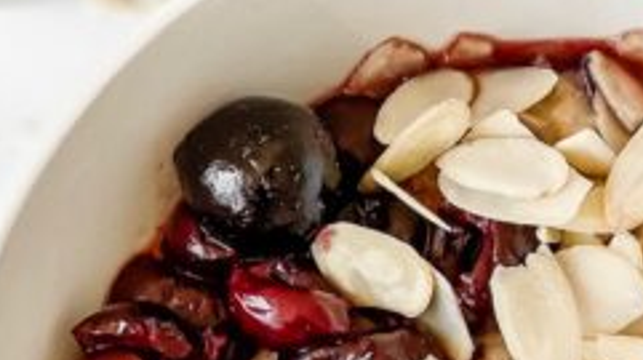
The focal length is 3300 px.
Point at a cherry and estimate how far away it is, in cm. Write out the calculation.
Position in the image: (257, 166)
Edges: (174, 164), (337, 169)
Size in pixels = √((337 - 174)² + (169 - 164)²) = 163 px
Actual size ≈ 2.2 cm
Depth = focal length × actual size / size in pixels = 3300 × 2.2 / 163 = 44.5 cm
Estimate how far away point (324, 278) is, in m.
0.45
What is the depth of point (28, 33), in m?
0.48
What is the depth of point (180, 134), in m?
0.45
